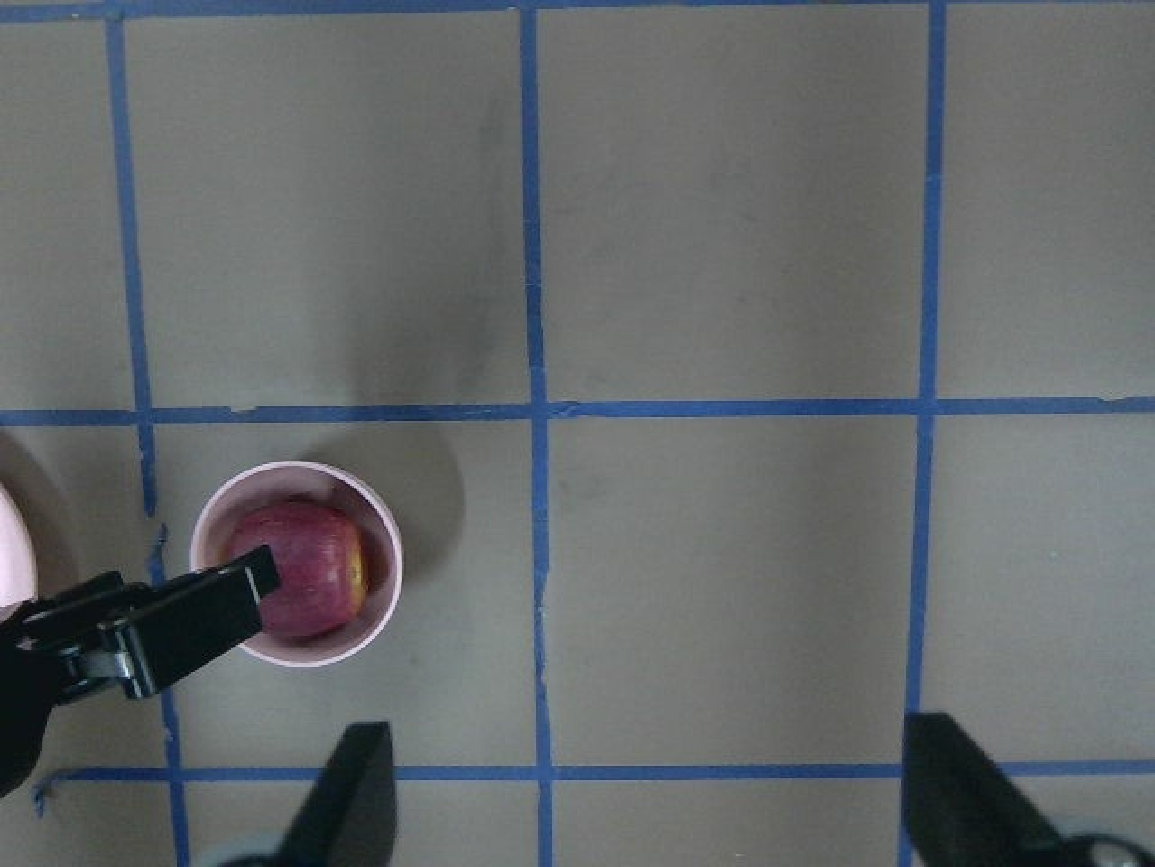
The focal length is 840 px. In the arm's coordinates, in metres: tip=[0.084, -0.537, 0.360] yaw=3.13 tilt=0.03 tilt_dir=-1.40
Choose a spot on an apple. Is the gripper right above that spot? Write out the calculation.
Apple: pixel (302, 568)
Going straight down, the gripper lands at: (609, 486)
Error right in the picture ≈ -0.173 m
Error up in the picture ≈ -0.035 m
Picture right, in the arm's axes = (cos(yaw), sin(yaw)) = (cos(3.13), sin(3.13)) = (-1.000, 0.012)
Picture up, in the arm's axes = (-sin(yaw), cos(yaw)) = (-0.012, -1.000)
Move = error right × picture right + error up × picture up = -0.173 × (-1.000, 0.012) + (-0.035) × (-0.012, -1.000) = (0.173, 0.033) m
Goal = tip + move = (0.084, -0.537) + (0.173, 0.033) = (0.257, -0.504) m
Length of the move = √(0.173² + 0.033²) = 0.176 m
Lined up (within 0.02 m)? 0.176 ≥ 0.02, so no
